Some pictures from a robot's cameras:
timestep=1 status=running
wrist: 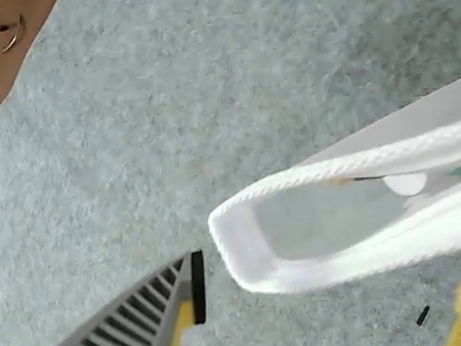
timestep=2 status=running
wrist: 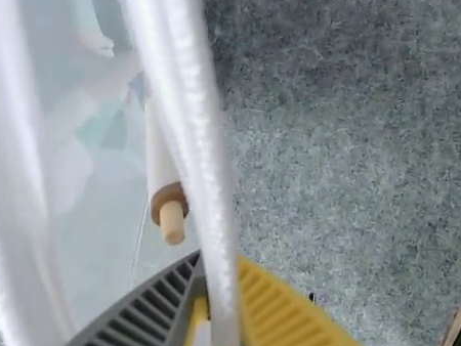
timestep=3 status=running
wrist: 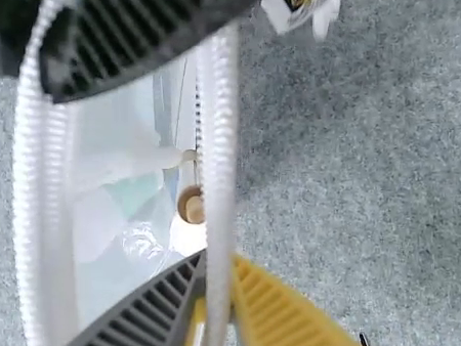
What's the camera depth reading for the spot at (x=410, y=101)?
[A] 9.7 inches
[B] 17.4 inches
A
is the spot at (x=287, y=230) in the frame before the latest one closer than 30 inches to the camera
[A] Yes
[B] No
A
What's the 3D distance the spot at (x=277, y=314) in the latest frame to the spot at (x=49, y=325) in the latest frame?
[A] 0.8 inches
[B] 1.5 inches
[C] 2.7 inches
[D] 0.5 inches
C
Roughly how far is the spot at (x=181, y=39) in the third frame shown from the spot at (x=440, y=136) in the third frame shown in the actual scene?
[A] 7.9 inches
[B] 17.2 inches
A
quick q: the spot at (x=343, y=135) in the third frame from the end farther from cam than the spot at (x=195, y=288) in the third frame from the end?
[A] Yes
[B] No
A
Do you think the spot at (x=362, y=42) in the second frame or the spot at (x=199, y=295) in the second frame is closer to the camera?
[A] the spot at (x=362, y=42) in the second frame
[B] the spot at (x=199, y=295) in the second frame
B
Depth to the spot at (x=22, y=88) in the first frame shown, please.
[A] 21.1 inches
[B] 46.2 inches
A
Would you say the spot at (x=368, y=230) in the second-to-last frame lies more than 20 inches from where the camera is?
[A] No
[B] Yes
A
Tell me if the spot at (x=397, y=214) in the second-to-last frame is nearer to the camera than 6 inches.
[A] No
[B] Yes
A
